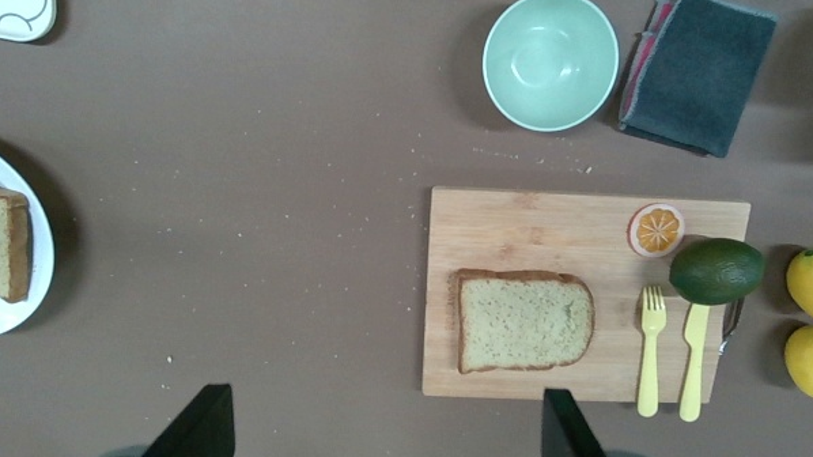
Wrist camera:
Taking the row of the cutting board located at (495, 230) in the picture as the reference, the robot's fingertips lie below it.
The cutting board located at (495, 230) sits 15.2 inches from the gripper's fingertips.
